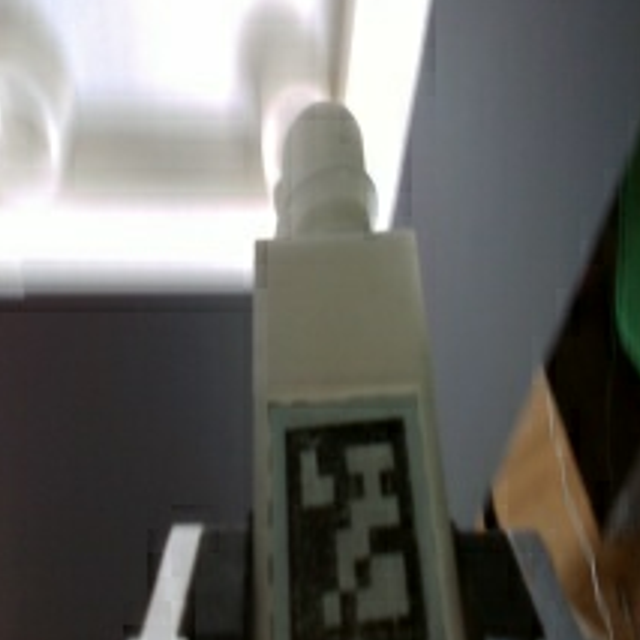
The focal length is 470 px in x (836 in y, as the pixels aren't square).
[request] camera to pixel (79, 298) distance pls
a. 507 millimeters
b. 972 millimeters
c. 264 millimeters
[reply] c
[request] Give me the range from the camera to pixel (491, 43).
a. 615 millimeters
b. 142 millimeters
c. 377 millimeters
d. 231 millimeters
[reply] d
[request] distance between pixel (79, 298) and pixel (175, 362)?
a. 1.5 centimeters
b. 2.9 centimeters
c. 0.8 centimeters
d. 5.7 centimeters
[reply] d
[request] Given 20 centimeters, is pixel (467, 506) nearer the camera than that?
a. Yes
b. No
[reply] b
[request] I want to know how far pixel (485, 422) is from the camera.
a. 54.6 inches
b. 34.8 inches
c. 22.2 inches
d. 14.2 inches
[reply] d
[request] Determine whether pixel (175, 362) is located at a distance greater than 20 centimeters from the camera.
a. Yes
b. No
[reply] a
